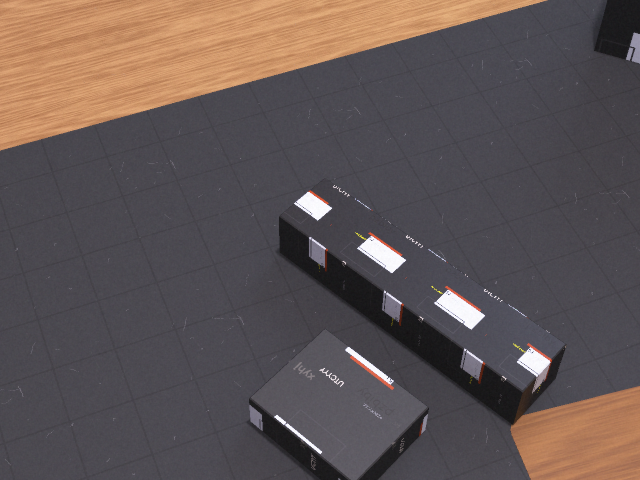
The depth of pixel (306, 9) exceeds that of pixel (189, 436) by 129.3cm.
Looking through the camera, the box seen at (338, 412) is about 71.3cm away.
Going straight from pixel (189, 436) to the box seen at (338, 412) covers 9.7cm.
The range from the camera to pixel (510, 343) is 73.0cm.
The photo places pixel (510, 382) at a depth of 71.3cm.
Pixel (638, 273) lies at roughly 81.8cm from the camera.
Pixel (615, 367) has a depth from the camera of 77.0cm.
